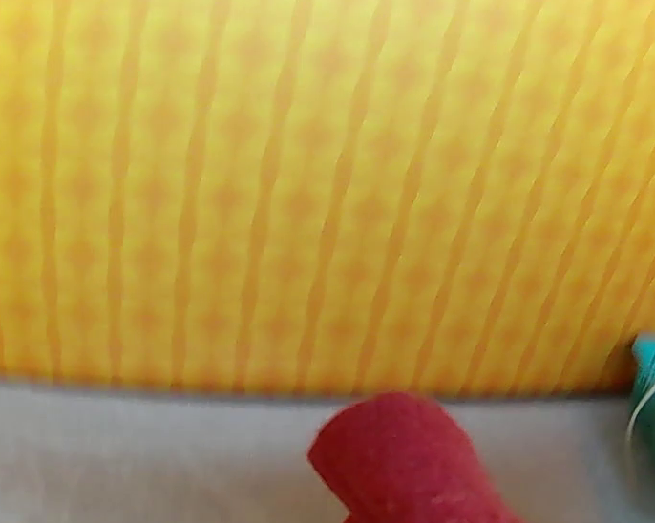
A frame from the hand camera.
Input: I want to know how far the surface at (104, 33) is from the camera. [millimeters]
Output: 530 mm
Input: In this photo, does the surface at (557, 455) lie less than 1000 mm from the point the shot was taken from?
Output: yes
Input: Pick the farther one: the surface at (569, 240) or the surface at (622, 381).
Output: the surface at (622, 381)
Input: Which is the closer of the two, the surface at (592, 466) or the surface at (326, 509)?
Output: the surface at (326, 509)
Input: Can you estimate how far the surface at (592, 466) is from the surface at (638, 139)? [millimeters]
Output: 410 mm
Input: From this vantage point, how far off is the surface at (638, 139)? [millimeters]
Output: 683 mm
